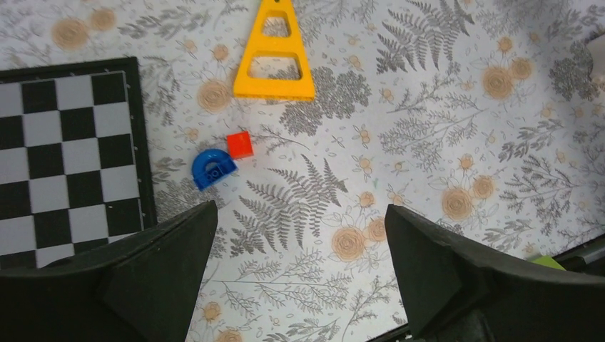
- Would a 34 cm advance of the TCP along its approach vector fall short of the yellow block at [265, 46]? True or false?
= False
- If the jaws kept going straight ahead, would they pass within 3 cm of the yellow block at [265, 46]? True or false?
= False
